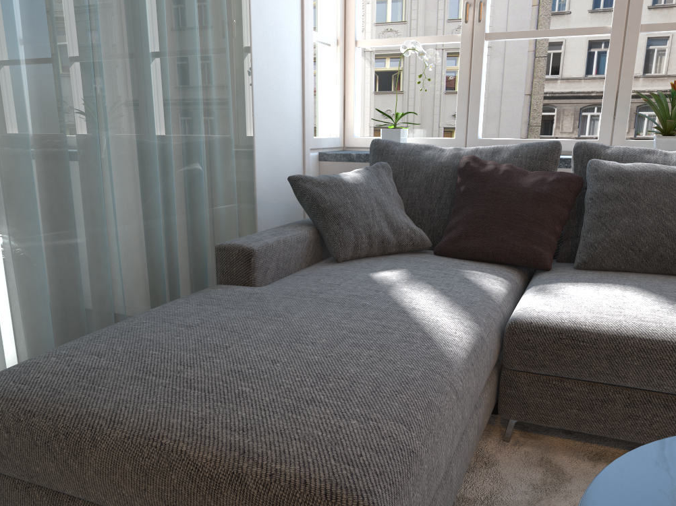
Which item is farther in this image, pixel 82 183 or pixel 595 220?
pixel 595 220

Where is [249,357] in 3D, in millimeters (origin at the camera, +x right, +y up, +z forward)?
(-194, -229, 1294)

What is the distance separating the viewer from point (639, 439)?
1.59 meters

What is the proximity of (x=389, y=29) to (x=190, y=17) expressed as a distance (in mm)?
62206

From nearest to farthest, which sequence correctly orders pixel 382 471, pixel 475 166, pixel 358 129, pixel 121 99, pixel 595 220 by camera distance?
pixel 382 471, pixel 121 99, pixel 595 220, pixel 475 166, pixel 358 129

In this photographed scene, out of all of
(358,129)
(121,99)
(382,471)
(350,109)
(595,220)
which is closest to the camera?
(382,471)

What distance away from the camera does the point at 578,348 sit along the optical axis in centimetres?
161

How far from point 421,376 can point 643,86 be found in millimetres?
57512

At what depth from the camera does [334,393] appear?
113 cm

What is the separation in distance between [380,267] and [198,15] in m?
1.10

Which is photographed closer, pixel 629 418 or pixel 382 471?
pixel 382 471

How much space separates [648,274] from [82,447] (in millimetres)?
1883

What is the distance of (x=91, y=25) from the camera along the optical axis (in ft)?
5.71

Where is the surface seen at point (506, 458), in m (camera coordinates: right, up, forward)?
(0.48, -0.59, 1.68)

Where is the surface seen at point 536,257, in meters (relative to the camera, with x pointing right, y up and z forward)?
(0.72, -0.02, 2.19)

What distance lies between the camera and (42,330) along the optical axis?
1.64m

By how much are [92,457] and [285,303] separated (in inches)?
30.2

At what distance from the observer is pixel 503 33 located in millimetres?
2992

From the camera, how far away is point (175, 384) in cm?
117

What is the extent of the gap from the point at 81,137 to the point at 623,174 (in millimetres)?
1826

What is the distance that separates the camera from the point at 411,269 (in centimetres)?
213

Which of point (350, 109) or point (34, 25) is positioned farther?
point (350, 109)

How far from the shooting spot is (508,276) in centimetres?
213
